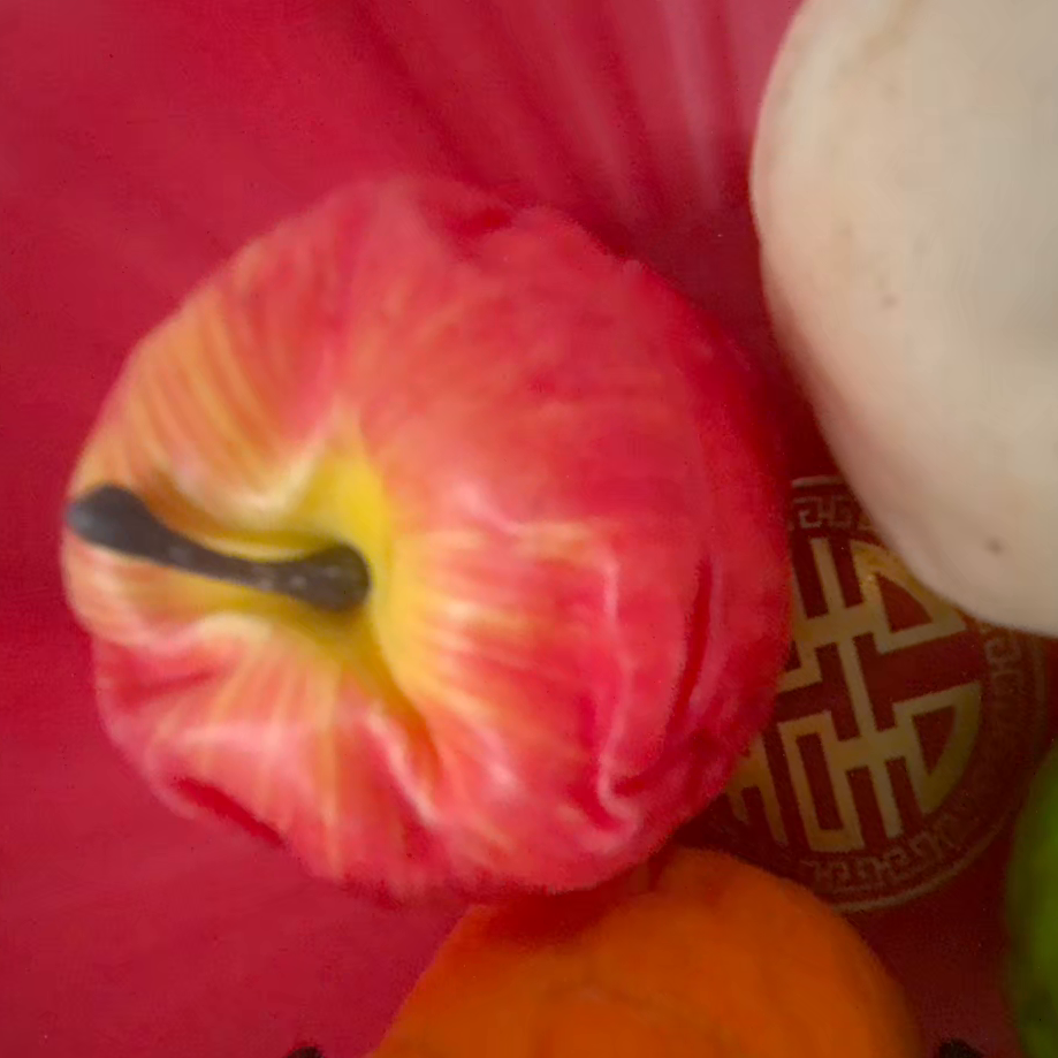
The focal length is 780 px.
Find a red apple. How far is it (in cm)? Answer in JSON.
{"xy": [428, 576], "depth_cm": 5.6}
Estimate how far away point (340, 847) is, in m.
0.06
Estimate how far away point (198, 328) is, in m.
0.06
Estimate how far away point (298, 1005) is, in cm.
11.6
